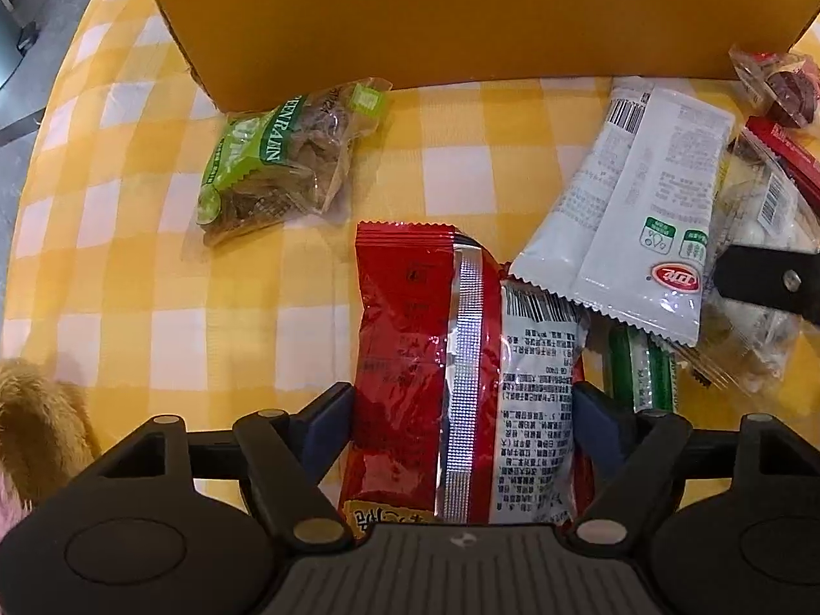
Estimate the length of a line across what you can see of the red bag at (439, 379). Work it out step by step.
Real span ~ 6.5 cm
Edges: (356, 378), (572, 382)
Span in the image = sqrt((572 - 356)**2 + (382 - 378)**2) = 216 px
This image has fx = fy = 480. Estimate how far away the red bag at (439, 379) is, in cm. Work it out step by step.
Distance from the camera = focal length * real span / span in the image = 480 * 6.5 / 216 = 14.4 cm
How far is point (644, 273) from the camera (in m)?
0.153
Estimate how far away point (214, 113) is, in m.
0.198
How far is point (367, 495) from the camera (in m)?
0.128
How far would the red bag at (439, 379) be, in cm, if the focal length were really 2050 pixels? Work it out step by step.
Distance from the camera = focal length * real span / span in the image = 2050 * 6.5 / 216 = 61.7 cm
